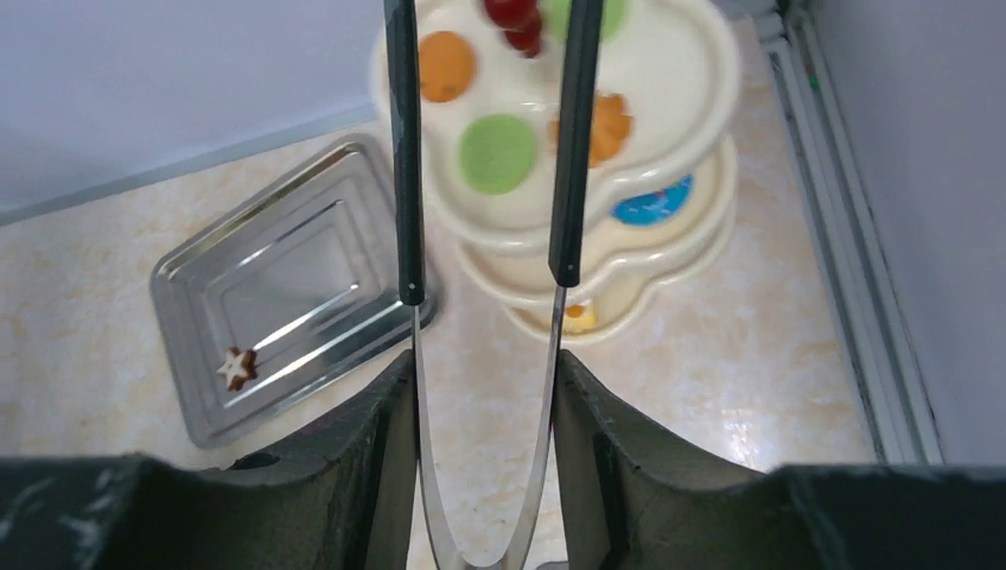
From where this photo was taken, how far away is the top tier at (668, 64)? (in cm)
26.5 centimeters

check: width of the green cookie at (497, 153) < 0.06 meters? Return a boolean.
true

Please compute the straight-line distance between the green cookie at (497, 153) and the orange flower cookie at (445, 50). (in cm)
7.5 centimeters

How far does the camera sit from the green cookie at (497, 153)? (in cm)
28.4 centimeters

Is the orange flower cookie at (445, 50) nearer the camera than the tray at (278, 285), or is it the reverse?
the orange flower cookie

